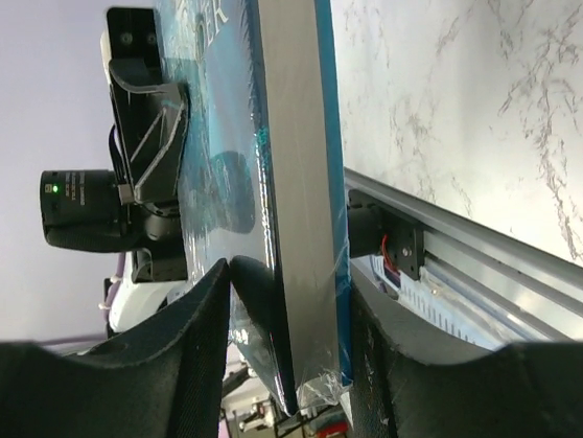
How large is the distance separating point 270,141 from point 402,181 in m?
0.386

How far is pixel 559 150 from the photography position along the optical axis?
24.9 centimetres

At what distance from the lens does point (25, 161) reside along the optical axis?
69.5cm

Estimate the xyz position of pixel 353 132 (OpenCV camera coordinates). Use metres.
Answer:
(0.088, -0.123, 0.578)

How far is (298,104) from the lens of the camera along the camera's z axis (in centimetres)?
10.2

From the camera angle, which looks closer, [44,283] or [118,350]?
[118,350]

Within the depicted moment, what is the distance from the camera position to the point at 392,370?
6.1 cm

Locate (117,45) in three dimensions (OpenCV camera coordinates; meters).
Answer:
(-0.121, -0.120, 0.278)

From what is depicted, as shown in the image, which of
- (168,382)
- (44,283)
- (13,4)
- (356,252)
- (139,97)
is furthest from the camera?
(44,283)

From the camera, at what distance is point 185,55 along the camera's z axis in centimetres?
17.5

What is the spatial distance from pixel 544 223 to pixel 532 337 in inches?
3.57

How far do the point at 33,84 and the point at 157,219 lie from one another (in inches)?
20.81

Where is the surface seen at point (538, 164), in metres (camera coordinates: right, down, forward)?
(0.164, -0.036, 0.267)

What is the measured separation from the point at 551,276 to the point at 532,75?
0.439ft

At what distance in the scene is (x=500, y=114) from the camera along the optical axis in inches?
11.44

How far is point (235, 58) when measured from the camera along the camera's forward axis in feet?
0.368

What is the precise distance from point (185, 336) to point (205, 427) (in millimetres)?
21

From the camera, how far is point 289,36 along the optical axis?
0.099 m

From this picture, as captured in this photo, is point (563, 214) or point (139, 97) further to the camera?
point (563, 214)

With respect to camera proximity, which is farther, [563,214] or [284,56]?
[563,214]

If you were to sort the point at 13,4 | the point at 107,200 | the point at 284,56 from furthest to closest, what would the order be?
the point at 13,4, the point at 107,200, the point at 284,56

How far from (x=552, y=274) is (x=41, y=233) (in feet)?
2.547

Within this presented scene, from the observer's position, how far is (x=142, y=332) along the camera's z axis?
8.4 centimetres
